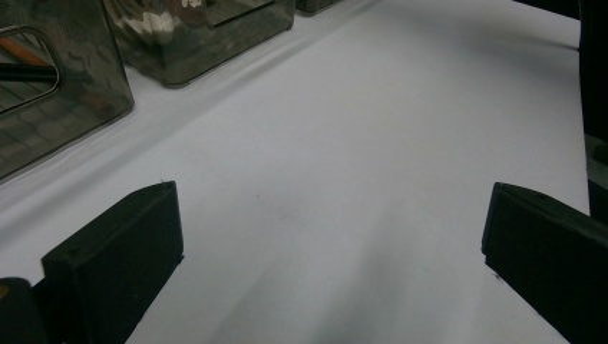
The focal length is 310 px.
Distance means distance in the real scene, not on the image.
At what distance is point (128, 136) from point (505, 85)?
1.022 ft

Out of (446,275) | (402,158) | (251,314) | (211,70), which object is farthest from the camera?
(211,70)

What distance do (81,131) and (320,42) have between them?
0.21 meters

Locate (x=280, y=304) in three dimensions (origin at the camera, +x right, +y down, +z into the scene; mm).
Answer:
(-10, 55, 129)

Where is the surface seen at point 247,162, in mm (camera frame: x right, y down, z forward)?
(-32, -5, 178)

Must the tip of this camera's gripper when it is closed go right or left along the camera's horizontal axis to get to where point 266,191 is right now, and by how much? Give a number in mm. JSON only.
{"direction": "left", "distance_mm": 30}

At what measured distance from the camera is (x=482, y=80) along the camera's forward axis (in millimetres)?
284

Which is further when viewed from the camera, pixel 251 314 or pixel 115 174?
pixel 115 174

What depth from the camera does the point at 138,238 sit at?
6.6 centimetres

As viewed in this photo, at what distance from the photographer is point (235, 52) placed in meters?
0.24

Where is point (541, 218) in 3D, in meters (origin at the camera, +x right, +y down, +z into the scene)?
(0.055, 0.011, 0.071)

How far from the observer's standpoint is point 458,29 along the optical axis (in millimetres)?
359

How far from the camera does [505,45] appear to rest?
0.35 meters

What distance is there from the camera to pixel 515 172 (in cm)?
20.6

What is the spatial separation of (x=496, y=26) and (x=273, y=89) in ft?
1.06

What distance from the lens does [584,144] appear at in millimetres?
239

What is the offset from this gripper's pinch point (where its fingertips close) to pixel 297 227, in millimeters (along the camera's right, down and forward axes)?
(-13, 20, 41)

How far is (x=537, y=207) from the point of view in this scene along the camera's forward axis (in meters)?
0.07

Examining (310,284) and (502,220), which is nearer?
(502,220)

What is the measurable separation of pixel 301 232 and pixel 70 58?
0.14m

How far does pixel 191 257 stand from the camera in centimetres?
13.7

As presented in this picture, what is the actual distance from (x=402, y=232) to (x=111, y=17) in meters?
0.22

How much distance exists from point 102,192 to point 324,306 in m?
0.12

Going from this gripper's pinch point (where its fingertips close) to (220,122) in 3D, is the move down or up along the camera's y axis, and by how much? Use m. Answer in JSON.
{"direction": "up", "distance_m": 0.039}

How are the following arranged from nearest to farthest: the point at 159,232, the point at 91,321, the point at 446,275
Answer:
the point at 91,321
the point at 159,232
the point at 446,275

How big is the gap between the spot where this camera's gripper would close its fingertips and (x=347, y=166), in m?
0.08

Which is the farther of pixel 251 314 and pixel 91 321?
pixel 251 314
